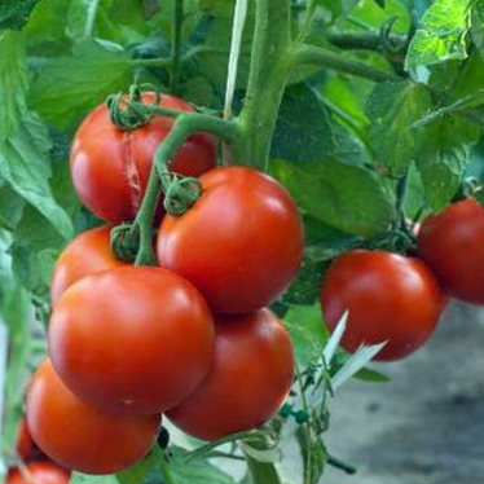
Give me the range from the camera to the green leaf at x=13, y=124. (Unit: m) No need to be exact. From the viewpoint of this photo, the green leaf at x=13, y=124 is 1.13 meters away.
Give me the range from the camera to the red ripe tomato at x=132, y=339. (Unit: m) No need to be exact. From the viewpoint of this photo, the red ripe tomato at x=132, y=339 is 0.97 meters away.
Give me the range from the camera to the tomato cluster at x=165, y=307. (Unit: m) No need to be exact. From the viewpoint of this photo, the tomato cluster at x=165, y=307 is 0.96 meters away.
